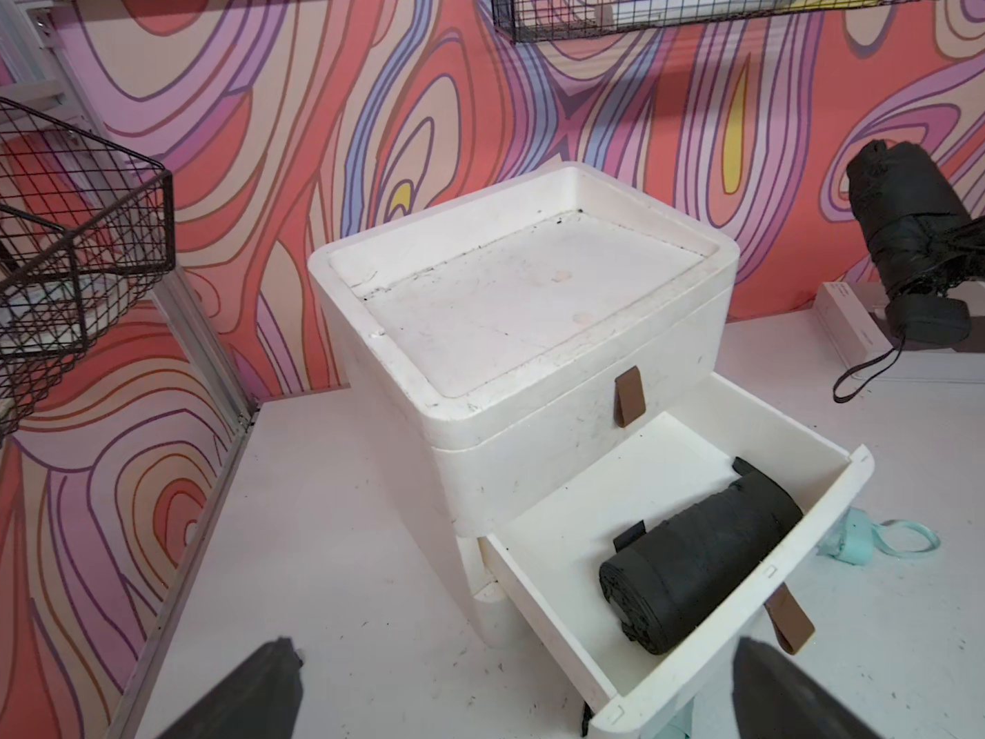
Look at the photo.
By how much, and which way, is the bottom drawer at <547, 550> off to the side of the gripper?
For the bottom drawer at <547, 550>: 29 millimetres right.
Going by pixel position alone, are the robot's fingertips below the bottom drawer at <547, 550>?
Yes.
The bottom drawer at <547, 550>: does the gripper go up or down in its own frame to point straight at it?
It's down.
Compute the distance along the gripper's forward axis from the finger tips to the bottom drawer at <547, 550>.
216 millimetres more.
